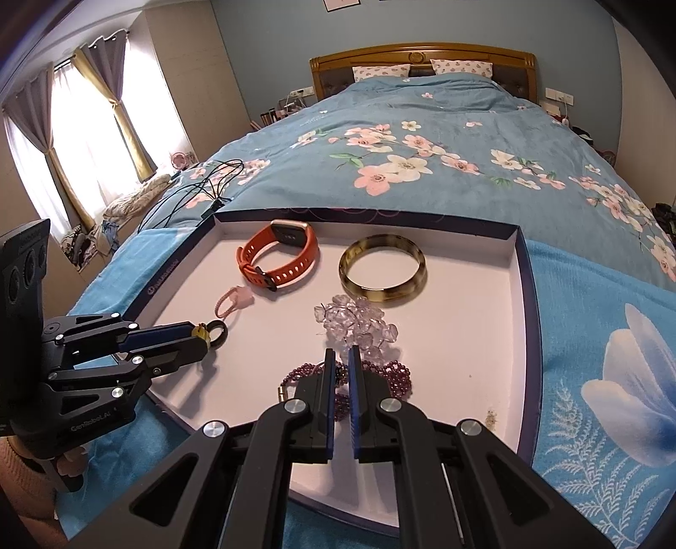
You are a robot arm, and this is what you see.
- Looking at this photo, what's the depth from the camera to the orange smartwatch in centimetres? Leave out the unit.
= 21.5
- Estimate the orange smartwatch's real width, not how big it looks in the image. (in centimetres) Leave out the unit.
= 6.5
